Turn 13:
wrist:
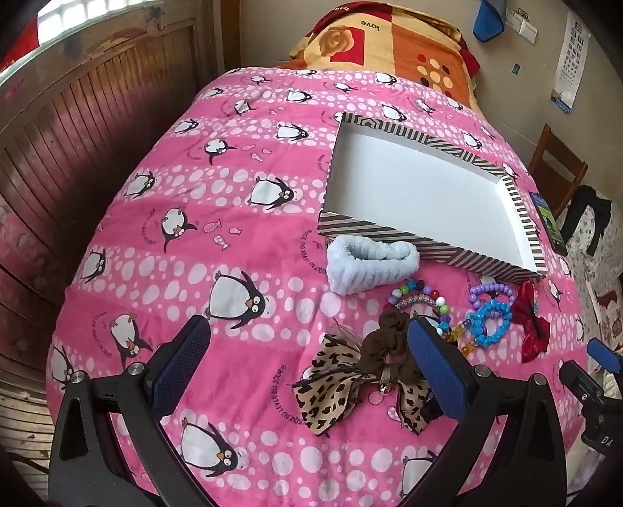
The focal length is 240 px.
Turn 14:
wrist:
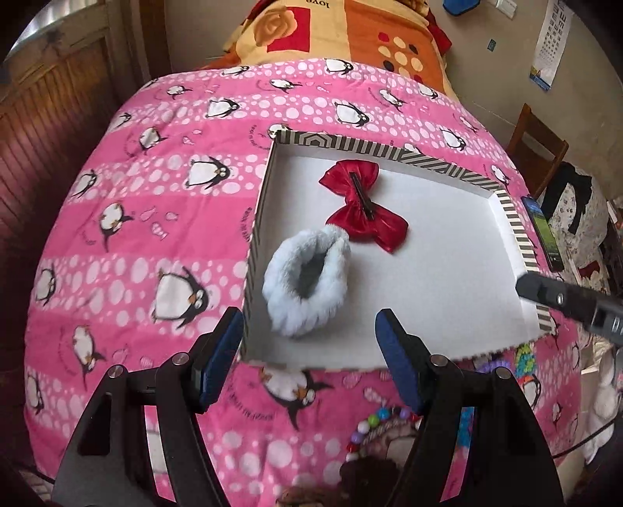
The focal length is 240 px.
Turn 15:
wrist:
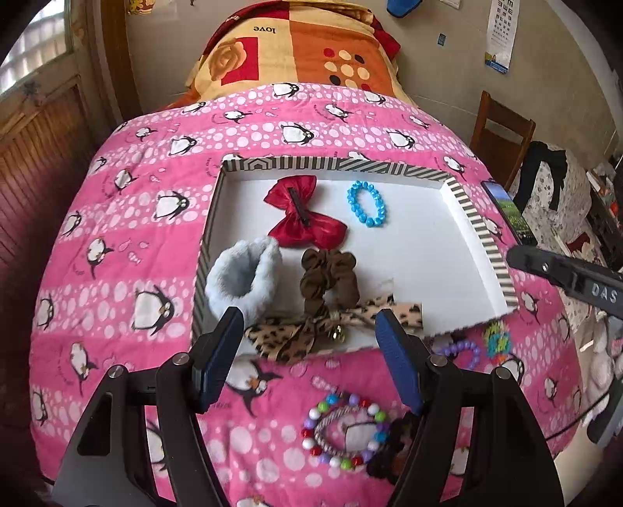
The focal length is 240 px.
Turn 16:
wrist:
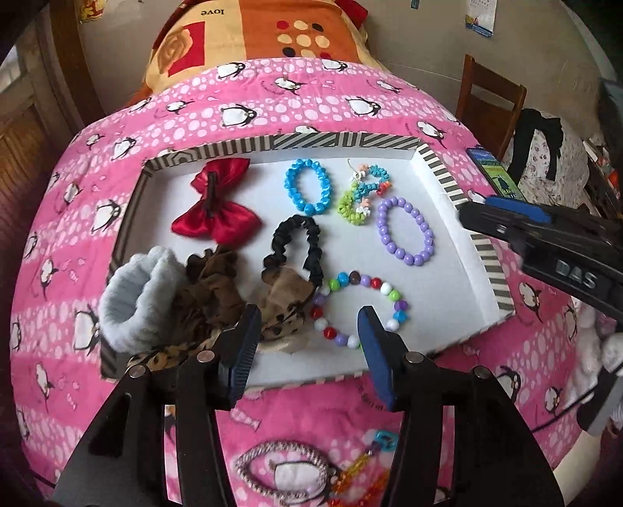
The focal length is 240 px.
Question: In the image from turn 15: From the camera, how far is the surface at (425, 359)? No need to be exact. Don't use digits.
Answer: Three inches.

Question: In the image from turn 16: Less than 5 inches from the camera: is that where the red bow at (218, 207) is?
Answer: No.

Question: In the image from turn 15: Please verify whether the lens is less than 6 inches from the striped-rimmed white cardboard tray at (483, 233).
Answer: No.

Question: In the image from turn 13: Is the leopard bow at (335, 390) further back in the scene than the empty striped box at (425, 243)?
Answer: No.

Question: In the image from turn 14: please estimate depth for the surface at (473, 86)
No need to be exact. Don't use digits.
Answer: Twenty-one inches.

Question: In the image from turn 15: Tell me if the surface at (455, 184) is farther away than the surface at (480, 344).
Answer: Yes.

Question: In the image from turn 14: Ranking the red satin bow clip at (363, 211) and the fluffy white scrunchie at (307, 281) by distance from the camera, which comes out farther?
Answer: The red satin bow clip.

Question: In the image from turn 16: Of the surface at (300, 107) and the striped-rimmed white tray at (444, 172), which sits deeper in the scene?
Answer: The surface at (300, 107).

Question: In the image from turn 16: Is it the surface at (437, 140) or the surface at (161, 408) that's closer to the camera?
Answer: The surface at (161, 408).

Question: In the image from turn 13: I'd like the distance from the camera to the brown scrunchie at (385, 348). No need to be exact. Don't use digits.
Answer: Six inches.

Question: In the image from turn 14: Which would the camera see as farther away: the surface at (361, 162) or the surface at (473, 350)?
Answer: The surface at (361, 162).

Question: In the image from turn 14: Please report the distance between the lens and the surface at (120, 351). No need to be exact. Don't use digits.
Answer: Six inches.

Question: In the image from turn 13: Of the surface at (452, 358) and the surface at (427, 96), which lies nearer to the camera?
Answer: The surface at (452, 358).

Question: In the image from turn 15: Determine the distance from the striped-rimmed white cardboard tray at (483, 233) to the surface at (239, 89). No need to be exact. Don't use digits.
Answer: Twenty inches.

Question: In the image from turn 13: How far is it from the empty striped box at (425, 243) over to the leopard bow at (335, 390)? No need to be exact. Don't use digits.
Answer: Six inches.

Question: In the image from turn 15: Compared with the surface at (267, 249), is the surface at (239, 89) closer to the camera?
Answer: No.

